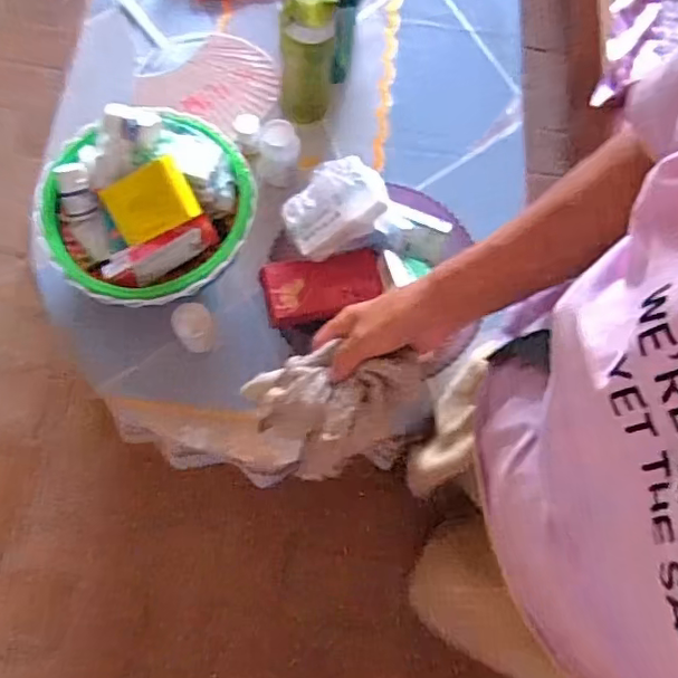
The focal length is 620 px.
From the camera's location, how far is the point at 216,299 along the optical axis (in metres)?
0.82

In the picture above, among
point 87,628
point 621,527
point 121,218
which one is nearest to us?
point 621,527

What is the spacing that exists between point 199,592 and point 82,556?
22.7 centimetres

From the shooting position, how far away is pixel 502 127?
0.90 meters

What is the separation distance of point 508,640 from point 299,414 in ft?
1.22

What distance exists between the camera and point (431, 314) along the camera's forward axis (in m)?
0.48

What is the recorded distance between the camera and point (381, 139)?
89.6 centimetres

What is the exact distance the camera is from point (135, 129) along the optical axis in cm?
69.2

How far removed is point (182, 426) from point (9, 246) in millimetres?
822

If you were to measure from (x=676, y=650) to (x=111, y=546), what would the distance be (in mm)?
1125

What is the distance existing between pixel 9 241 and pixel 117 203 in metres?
0.78

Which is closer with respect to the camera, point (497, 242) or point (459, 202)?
point (497, 242)

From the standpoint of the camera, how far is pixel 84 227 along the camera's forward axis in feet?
2.45

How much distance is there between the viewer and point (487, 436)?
1.534ft

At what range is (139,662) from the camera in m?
1.13

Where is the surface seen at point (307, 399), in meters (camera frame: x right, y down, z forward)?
(-0.026, 0.043, 0.504)

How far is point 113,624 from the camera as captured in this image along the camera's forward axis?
1146 mm

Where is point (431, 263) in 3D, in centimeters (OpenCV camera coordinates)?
(11.5, -10.3, 77.6)

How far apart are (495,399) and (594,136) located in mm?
1159

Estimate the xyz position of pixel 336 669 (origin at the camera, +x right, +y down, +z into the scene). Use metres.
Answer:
(-0.008, 0.561, 1.151)

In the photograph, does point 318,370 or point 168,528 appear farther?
point 168,528

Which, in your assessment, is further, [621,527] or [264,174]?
[264,174]

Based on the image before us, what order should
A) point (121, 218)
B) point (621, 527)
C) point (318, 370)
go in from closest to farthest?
point (621, 527) → point (318, 370) → point (121, 218)
